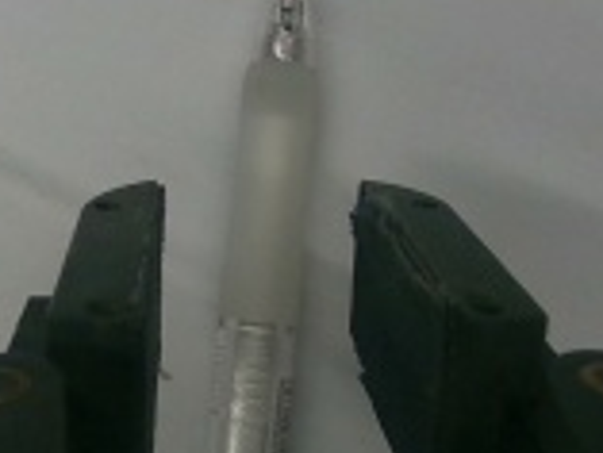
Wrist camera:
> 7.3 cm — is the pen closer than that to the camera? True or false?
False.
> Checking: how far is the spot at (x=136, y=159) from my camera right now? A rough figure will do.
The range from the camera to the spot at (x=136, y=159) is 13 cm.
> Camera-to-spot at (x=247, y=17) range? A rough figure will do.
The z-distance from the camera to the spot at (x=247, y=17) is 13 cm.
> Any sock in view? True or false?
False.
